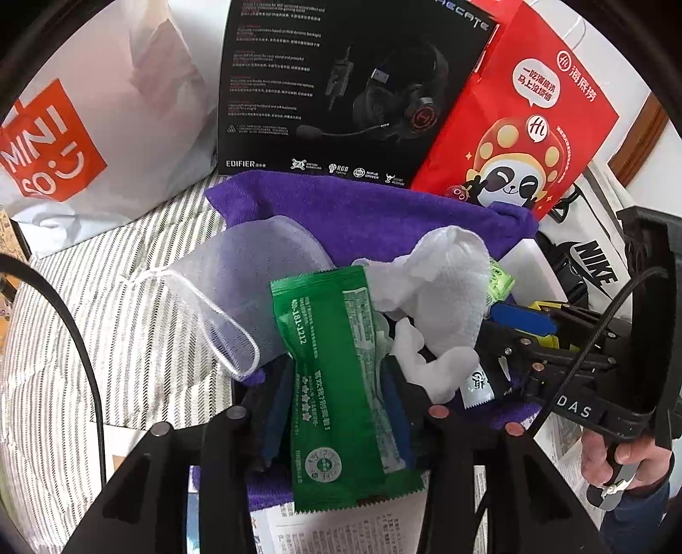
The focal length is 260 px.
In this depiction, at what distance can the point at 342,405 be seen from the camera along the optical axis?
0.110 m

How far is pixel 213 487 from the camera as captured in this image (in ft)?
0.151

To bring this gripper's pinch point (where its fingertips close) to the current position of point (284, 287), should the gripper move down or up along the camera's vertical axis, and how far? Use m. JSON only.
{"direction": "up", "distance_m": 0.039}

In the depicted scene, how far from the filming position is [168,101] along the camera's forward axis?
4.75 inches

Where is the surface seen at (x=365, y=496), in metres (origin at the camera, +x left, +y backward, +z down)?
(-0.012, -0.086, 0.084)

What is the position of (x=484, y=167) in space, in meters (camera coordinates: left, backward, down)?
(-0.163, -0.230, -0.142)

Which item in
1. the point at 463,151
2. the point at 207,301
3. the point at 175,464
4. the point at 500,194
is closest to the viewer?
the point at 175,464

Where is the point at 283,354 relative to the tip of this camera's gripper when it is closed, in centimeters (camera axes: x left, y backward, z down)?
(2.5, 0.8, -0.6)

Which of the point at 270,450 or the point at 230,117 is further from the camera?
the point at 230,117

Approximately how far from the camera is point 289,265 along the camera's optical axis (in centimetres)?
16.1

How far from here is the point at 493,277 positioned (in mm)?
198

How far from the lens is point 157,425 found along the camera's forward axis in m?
0.064

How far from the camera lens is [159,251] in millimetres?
173

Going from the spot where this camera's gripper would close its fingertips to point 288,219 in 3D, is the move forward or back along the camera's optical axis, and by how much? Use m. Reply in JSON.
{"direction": "forward", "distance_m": 0.049}

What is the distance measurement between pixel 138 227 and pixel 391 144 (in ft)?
0.824

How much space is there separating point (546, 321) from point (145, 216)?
0.347 metres

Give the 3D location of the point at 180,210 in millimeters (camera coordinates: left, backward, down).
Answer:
(142, -197, -78)

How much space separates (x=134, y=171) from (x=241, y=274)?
13.4cm

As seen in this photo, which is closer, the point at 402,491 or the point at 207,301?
the point at 402,491

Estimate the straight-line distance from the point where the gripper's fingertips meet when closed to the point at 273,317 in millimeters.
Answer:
40

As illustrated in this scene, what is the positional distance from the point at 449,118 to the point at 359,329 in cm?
22.3

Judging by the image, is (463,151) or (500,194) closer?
(463,151)

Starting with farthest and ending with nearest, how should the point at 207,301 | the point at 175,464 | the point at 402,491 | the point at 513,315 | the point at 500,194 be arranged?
1. the point at 500,194
2. the point at 513,315
3. the point at 207,301
4. the point at 402,491
5. the point at 175,464

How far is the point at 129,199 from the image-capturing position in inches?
6.11

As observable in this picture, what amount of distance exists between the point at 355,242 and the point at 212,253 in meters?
0.121

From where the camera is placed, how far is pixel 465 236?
0.133 metres

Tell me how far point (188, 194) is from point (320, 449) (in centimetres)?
23.9
